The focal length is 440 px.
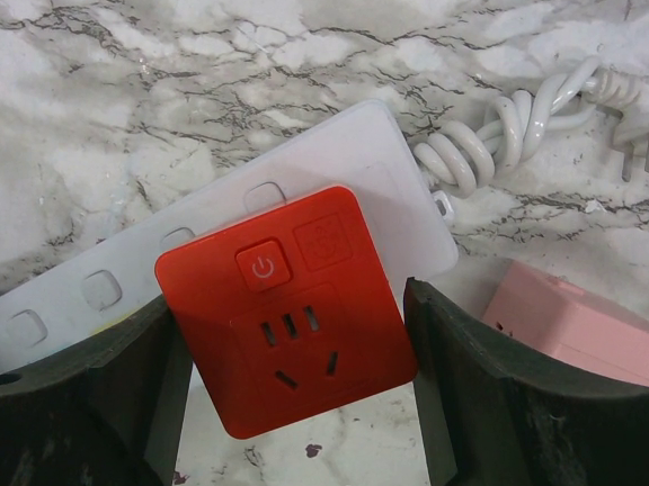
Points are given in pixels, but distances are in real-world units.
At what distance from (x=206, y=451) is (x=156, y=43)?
0.212 metres

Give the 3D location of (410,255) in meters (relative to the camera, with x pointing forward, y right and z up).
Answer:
(0.173, 0.034, -0.005)

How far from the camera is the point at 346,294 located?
12.0 centimetres

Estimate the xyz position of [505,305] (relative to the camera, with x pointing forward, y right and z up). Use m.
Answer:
(0.199, 0.082, -0.028)

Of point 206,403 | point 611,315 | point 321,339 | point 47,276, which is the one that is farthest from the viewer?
point 206,403

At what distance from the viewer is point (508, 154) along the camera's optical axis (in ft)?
0.592

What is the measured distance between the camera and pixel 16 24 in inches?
7.91

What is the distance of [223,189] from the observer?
171 millimetres

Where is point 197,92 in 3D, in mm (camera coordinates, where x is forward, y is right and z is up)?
(203, -59, 70)

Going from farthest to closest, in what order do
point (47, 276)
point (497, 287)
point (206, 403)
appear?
point (206, 403) > point (497, 287) > point (47, 276)

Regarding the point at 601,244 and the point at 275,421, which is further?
the point at 601,244

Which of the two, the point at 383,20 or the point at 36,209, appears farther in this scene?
the point at 36,209

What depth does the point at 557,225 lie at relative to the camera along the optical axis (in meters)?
0.207

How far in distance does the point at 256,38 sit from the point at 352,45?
43 mm

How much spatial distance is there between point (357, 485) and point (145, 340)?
0.629ft

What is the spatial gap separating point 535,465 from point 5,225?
0.834 feet

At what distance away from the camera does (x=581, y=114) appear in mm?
195

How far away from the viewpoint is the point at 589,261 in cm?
20.9

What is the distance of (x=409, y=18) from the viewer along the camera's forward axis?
0.627 feet

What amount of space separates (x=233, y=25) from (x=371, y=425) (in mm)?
209

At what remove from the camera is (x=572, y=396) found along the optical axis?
0.152 feet

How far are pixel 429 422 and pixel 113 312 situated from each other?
0.141 meters

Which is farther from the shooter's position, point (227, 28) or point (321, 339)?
point (227, 28)
